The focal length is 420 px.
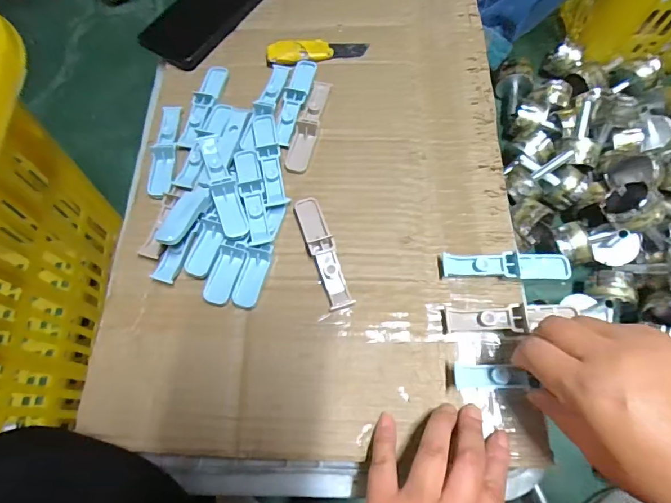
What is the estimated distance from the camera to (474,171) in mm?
382

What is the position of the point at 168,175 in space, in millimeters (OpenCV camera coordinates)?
(-154, -70, 378)

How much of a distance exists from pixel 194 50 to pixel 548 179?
0.541 m

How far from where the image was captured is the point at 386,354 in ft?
1.045

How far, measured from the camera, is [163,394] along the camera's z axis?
0.308 m

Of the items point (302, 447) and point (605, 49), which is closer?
point (302, 447)

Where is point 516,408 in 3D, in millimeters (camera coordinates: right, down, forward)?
(130, 114, 307)

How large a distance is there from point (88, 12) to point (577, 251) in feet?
3.514

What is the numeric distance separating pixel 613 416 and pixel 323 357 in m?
0.179

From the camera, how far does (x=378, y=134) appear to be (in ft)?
1.303

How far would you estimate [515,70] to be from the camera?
0.743m

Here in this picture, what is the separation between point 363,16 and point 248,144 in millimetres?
211

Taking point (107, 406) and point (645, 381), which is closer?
point (645, 381)

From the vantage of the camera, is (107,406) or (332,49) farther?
(332,49)

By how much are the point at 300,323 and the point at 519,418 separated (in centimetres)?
17.3

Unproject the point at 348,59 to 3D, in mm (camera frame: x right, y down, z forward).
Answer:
(12, -196, 428)

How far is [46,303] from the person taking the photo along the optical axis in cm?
39.2

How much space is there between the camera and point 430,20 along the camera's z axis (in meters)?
0.450

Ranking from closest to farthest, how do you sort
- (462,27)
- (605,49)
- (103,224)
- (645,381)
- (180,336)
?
(645,381) → (180,336) → (462,27) → (103,224) → (605,49)

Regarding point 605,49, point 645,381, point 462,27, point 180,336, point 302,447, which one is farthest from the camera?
point 605,49

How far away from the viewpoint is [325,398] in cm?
30.4

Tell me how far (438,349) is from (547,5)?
1.596 ft

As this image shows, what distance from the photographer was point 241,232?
339mm
